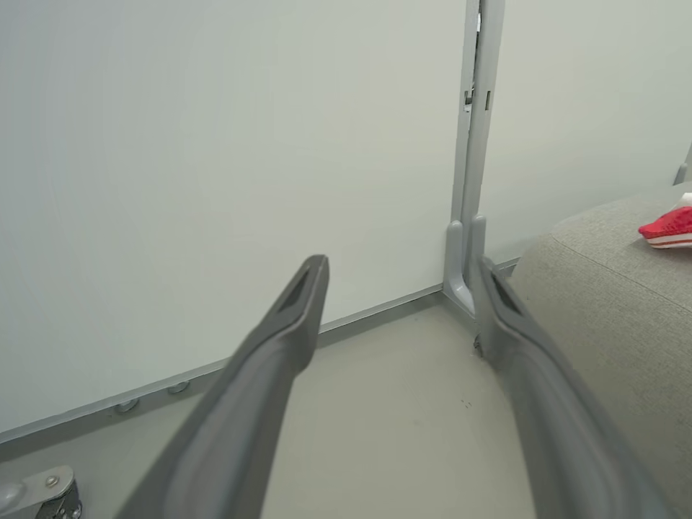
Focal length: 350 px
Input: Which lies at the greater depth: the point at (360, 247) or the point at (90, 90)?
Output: The point at (360, 247).
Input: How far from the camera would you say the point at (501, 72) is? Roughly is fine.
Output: Approximately 60 cm.
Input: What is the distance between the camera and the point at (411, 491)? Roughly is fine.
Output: About 49 cm from the camera.
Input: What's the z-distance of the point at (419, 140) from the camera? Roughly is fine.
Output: Roughly 60 cm from the viewpoint.
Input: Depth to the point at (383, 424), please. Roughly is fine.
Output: 58 cm.
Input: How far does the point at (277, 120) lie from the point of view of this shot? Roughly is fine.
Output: It's roughly 50 cm from the lens.
